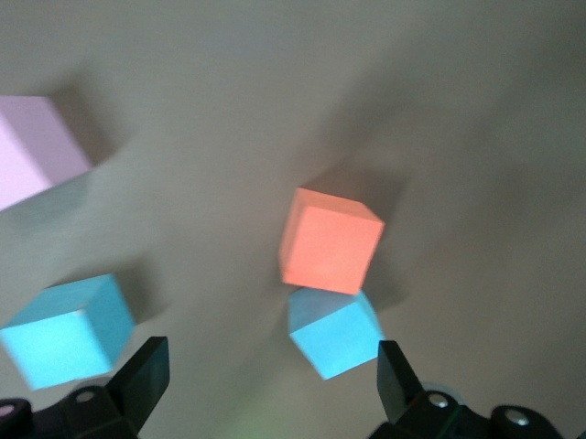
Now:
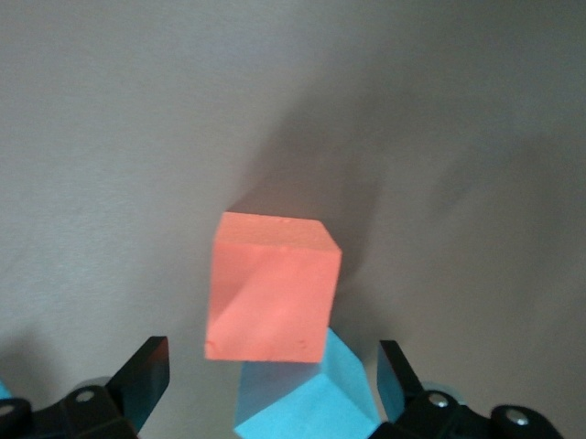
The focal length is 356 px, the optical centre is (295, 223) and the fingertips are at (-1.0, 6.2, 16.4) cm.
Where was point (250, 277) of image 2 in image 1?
[320, 230]
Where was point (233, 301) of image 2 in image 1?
[306, 245]
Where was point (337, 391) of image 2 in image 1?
[364, 315]
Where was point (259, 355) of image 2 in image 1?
[318, 284]
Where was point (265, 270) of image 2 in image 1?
[332, 227]
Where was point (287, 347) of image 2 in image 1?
[337, 281]
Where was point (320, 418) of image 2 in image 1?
[350, 332]
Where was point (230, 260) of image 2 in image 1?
[309, 216]
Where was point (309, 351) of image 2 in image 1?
[350, 286]
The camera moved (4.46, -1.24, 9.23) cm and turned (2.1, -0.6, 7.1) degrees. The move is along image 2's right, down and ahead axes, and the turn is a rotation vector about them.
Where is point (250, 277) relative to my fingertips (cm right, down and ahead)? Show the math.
Match in image 1: (320, 230)
Lens distortion: small
With the camera's turn undone = (320, 230) rotated by (-2.1, 0.6, -7.1) degrees = (325, 240)
Disparity in x = 325 − 250 = 75 px
Pixels from centre = 325 − 295 = 30 px
Depth = (focal length × move right − pixels from centre × move ahead) ÷ disparity = (356 × 4.46 − 30 × 9.23) ÷ 75 = (1587.76 − 276.9) ÷ 75 = 1310.86 ÷ 75 = 17.5 cm
Right of the camera = (x − centre x) × depth ÷ focal length = (250 − 295) × 17.5 ÷ 356 = -2.2 cm
Down from the camera = (y − centre y) × depth ÷ focal length = (277 − 223) × 17.5 ÷ 356 = 2.7 cm
Offset = (right, down, depth) − fingertips = (-2.2, 2.7, 17.5) − (-1.0, 6.2, 16.4) = (-1.2, -3.5, 1.1) cm
Would closing now pinch that exact spot? no
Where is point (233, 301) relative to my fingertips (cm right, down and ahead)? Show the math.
Match in image 1: (306, 245)
Lens distortion: small
With the camera's turn undone = (306, 245) rotated by (-2.1, 0.6, -7.1) degrees = (313, 256)
Disparity in x = 313 − 233 = 80 px
Pixels from centre = 313 − 295 = 18 px
Depth = (focal length × move right − pixels from centre × move ahead) ÷ disparity = (356 × 4.46 − 18 × 9.23) ÷ 80 = (1587.76 − 166.14) ÷ 80 = 1421.62 ÷ 80 = 17.8 cm
Right of the camera = (x − centre x) × depth ÷ focal length = (233 − 295) × 17.8 ÷ 356 = -3.1 cm
Down from the camera = (y − centre y) × depth ÷ focal length = (301 − 223) × 17.8 ÷ 356 = 3.9 cm
Offset = (right, down, depth) − fingertips = (-3.1, 3.9, 17.8) − (-1.0, 6.2, 16.4) = (-2.1, -2.3, 1.4) cm
Would closing now pinch that exact spot? no
